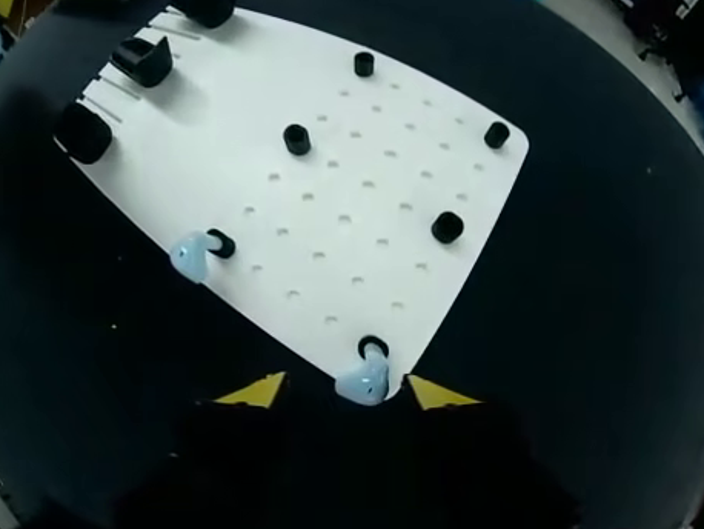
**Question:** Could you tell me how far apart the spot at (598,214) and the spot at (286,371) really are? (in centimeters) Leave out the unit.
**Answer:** 19.5

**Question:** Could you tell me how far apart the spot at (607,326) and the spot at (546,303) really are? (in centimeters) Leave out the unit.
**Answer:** 5.0

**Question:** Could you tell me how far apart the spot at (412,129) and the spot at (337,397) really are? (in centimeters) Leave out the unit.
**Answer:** 13.4

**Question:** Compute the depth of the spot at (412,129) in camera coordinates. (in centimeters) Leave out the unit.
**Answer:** 15.2

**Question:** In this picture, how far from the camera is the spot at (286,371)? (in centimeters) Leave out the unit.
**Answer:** 14.0

